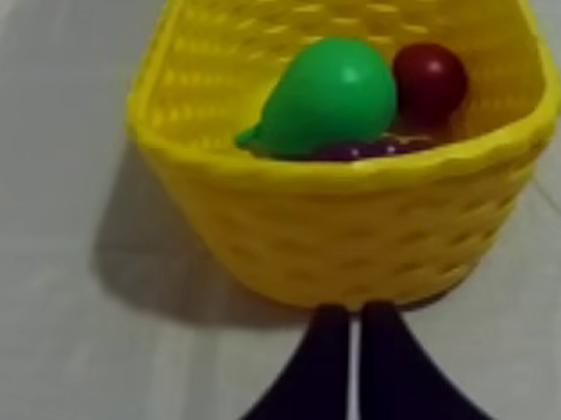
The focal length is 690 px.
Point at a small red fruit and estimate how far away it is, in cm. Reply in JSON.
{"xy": [427, 67], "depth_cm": 39.7}
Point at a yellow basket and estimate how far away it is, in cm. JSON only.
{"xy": [365, 231], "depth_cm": 25.9}
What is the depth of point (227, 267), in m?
0.308
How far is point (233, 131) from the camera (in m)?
0.406
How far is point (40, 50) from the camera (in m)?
0.532
